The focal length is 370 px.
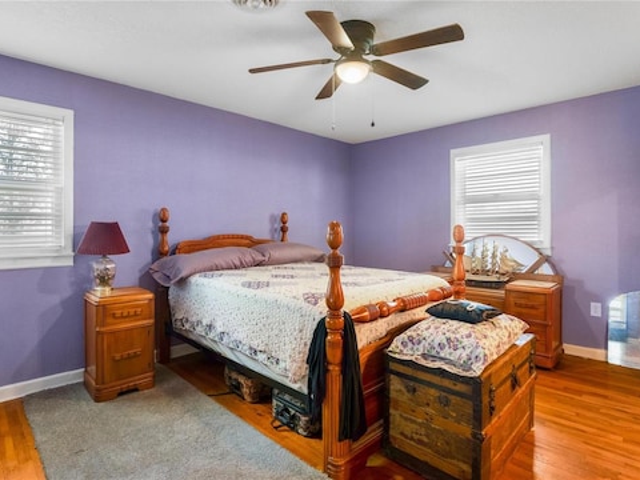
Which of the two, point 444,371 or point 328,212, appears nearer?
point 444,371

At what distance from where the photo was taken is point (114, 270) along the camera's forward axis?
2.91 metres

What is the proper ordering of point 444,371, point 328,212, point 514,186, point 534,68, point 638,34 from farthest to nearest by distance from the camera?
point 328,212, point 514,186, point 534,68, point 638,34, point 444,371

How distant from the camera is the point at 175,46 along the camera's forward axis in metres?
2.57

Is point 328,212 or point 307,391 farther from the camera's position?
point 328,212

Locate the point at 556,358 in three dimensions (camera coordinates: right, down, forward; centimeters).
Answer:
(213, 107, 343)

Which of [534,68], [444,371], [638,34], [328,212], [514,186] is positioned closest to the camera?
[444,371]

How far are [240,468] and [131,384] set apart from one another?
1289mm

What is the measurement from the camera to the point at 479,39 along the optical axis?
2508 millimetres

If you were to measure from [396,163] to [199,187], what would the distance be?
259 centimetres

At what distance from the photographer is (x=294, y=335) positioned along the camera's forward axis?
209 centimetres

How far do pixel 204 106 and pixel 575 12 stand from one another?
3098 mm

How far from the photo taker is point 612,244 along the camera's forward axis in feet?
11.4

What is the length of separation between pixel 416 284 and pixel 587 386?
173cm

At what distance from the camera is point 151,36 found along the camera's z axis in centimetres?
245

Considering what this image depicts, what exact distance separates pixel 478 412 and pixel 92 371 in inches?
104

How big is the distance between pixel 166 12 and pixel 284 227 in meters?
2.63

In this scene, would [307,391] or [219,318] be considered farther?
[219,318]

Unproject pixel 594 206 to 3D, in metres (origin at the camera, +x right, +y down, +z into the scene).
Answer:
(2.56, -0.32, 3.56)

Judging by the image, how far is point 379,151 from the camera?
17.0 ft

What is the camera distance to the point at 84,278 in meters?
3.04

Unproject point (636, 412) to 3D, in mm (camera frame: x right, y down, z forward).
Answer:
(2152, 1175, 2597)

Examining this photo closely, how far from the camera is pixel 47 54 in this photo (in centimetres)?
265
